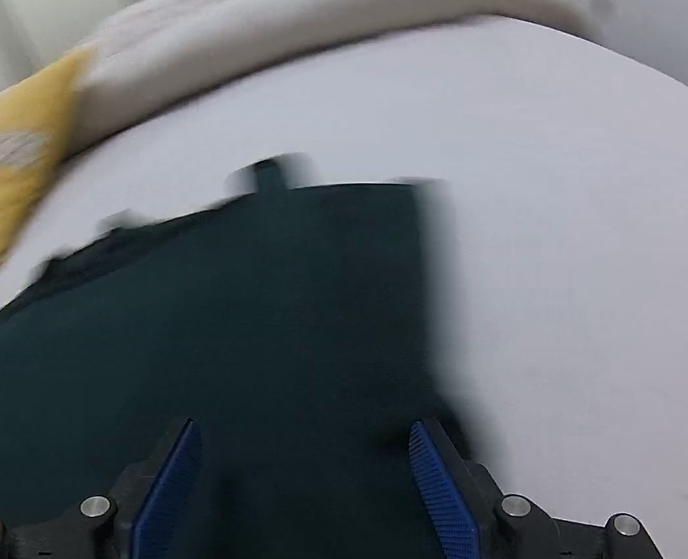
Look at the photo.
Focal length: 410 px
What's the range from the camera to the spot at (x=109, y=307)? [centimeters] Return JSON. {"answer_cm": 20.3}
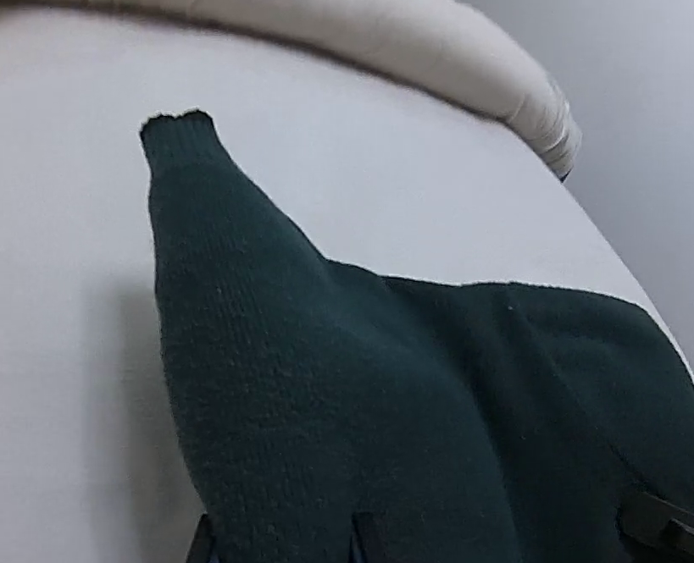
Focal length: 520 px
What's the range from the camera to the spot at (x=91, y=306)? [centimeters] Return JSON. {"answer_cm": 23.5}
